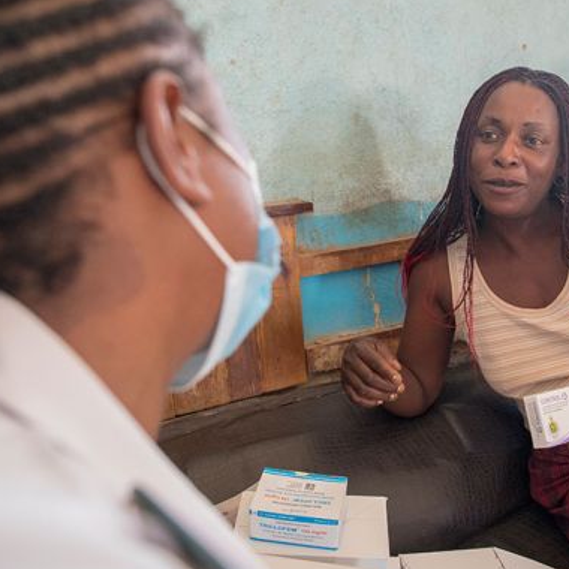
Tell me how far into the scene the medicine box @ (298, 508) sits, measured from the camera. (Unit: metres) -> 1.03 m.
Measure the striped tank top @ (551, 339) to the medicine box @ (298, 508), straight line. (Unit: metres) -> 0.43 m.
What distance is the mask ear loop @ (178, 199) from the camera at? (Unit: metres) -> 0.57 m.
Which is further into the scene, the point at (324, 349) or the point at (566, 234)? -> The point at (324, 349).
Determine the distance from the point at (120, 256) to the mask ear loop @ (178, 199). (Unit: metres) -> 0.05 m.
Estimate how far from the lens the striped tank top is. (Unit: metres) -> 1.23 m.
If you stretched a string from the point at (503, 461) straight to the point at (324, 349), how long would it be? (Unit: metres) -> 0.33 m.
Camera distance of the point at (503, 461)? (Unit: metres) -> 1.33 m.
